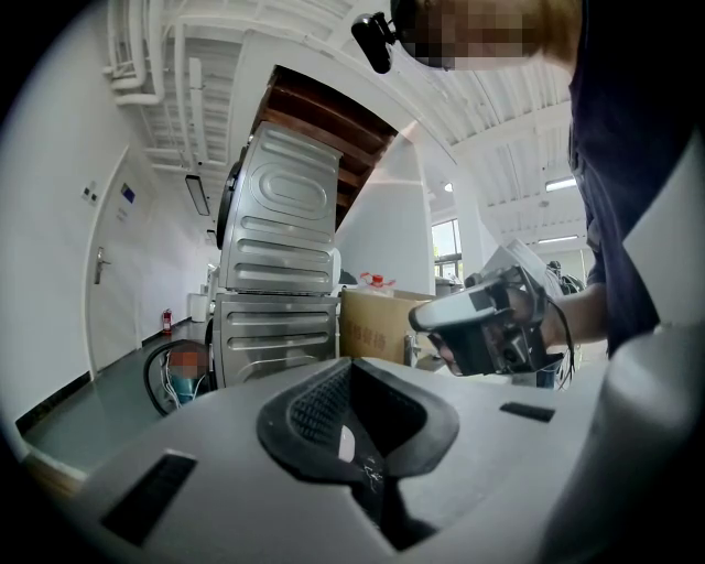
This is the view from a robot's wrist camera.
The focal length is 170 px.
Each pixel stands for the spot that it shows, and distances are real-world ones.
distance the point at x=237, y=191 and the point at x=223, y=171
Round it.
2.3 m
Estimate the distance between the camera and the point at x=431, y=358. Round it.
0.7 m
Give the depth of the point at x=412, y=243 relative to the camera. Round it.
1.4 m
